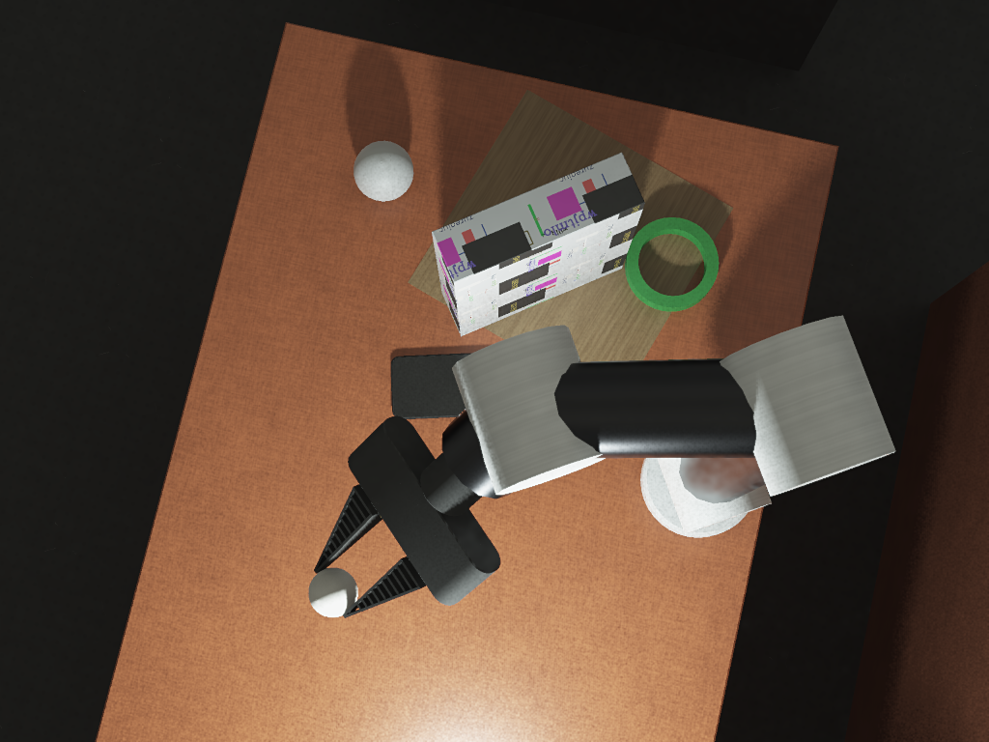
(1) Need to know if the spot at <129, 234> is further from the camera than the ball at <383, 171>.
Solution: Yes
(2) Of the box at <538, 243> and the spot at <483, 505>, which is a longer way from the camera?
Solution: It's the spot at <483, 505>.
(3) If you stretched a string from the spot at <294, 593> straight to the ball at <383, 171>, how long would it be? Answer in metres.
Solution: Close to 0.47 m.
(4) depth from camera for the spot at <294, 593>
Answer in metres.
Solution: Around 1.75 m.
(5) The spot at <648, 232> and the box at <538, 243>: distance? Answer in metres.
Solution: Straight line: 0.30 m.
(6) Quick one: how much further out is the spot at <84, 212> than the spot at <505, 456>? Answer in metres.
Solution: Something like 1.30 m.
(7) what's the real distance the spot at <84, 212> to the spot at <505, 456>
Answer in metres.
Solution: I'd say 1.48 m.
